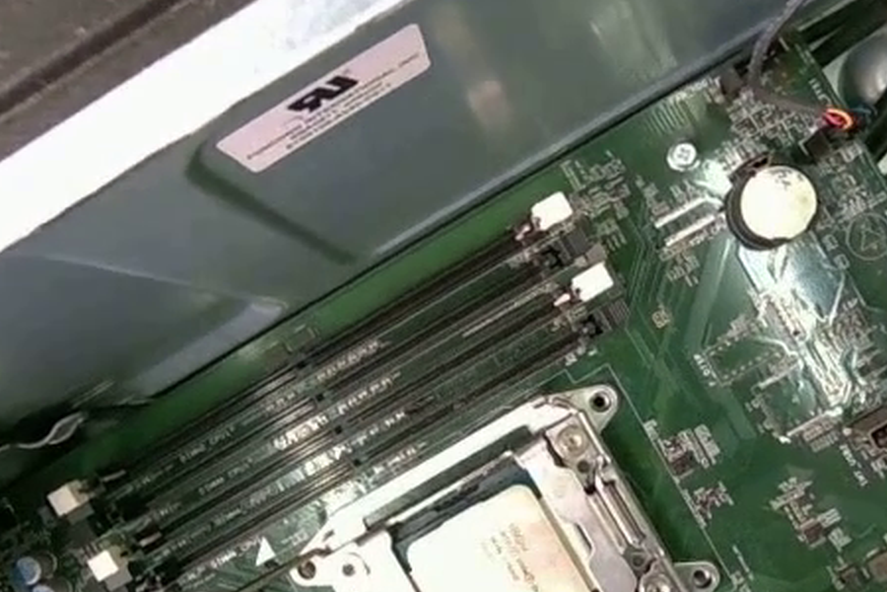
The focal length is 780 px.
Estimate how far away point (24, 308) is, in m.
0.117
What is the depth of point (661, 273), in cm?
21.1
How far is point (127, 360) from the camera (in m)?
0.182
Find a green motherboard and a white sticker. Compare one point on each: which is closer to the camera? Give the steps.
Green motherboard: at (805, 423), depth ≈ 21.1 cm
White sticker: at (399, 60), depth ≈ 10.5 cm
Compare the depths: 10.5 < 21.1
Answer: white sticker
